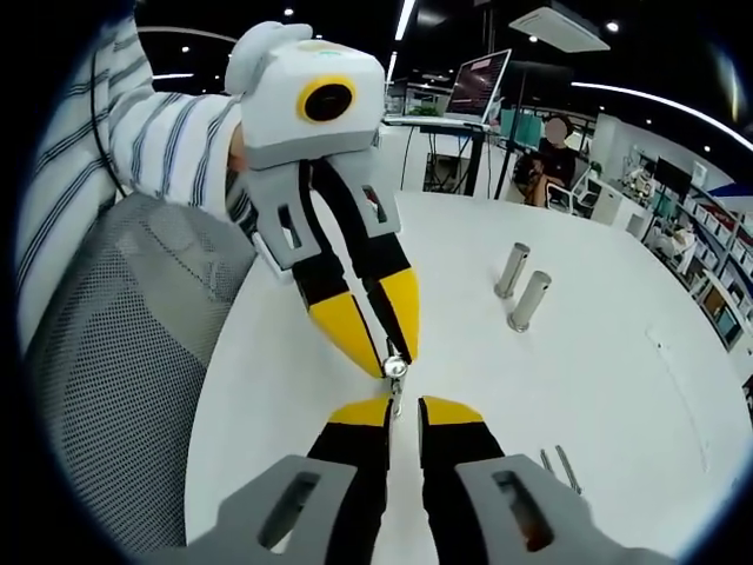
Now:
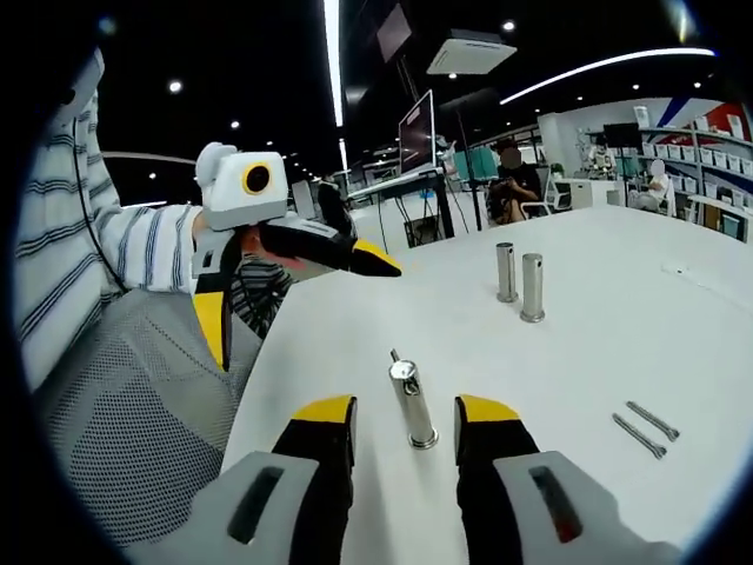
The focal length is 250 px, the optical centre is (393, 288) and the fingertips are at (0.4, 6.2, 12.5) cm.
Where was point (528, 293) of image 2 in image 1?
[524, 304]
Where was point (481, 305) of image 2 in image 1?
[478, 292]
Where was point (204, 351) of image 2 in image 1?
[195, 256]
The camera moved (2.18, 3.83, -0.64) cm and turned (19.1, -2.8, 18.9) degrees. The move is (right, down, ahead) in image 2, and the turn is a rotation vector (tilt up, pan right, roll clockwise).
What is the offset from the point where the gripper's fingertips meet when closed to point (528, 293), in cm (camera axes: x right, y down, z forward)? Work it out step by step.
Match in image 1: (524, 304)
Lens distortion: small
With the camera's turn undone = (524, 304) rotated by (-19.1, 2.8, -18.9) degrees = (559, 342)
Parallax in y = 342 - 293 = 49 px
Pixels from centre = 342 - 288 = 54 px
Depth = (focal length * move down - pixels from centre * move ahead) / parallax = (250 * 3.83 - 54 * (-0.64)) / 49 = (957.5 - (-34.56)) / 49 = 992.06 / 49 = 20.2 cm
Right of the camera ~ 12.2 cm
Down from the camera ~ 0.5 cm
From the fingertips = (right, down, depth) - fingertips = (12.2, 0.5, 20.2) - (0.4, 6.2, 12.5) = (11.8, -5.7, 7.7) cm
Is that point where the fingertips would close? no
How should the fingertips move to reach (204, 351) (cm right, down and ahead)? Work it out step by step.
Match in image 1: (195, 256)
Lens distortion: too large to triangulate
Depth by eye ~ 22.4 cm
Right of the camera ~ -22.2 cm
Down from the camera ~ 7.4 cm
From the fingertips = (right, down, depth) - fingertips = (-22.2, 7.4, 22.4) - (0.4, 6.2, 12.5) = (-22.6, 1.2, 9.9) cm
Is that point where the fingertips would close? no
